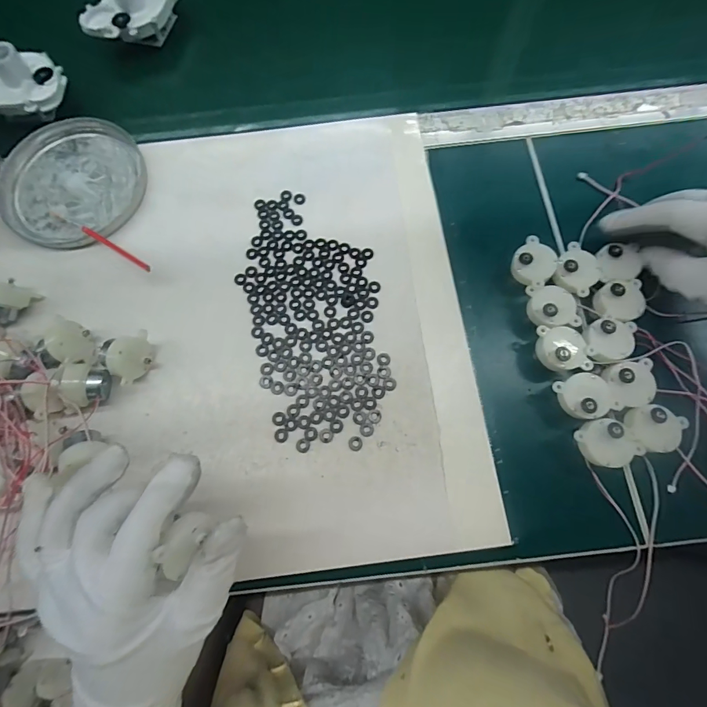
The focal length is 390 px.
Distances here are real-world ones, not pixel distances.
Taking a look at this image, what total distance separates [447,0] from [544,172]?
2.335 ft

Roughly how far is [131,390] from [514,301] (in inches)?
12.65

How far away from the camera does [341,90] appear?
0.880 metres

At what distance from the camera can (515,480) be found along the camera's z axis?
300mm

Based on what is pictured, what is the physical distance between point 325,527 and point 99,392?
0.638 feet

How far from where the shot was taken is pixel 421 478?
297 millimetres

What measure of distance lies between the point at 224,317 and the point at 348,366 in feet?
0.365

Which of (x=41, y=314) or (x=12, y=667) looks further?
(x=12, y=667)

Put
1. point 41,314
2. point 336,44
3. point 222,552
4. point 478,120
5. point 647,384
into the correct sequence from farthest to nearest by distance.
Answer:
point 336,44
point 478,120
point 41,314
point 647,384
point 222,552

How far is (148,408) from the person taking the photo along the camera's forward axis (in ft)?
1.012

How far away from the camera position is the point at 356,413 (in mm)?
307

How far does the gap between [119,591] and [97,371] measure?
0.554 feet

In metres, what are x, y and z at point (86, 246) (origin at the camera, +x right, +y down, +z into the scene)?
(-0.231, -0.093, 0.330)

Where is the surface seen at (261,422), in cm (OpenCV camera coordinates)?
(-7.2, 5.3, 30.5)

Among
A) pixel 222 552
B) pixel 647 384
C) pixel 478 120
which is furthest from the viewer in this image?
pixel 478 120

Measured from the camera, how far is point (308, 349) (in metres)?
0.320

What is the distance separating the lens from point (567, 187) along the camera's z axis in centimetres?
35.1

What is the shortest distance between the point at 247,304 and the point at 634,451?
12.00 inches

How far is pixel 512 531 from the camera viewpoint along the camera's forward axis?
289 millimetres

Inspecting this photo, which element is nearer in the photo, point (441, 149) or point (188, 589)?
point (188, 589)

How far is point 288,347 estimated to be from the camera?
12.57 inches

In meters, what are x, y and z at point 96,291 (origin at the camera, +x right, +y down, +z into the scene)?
(-0.215, -0.052, 0.321)

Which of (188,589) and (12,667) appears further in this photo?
(12,667)
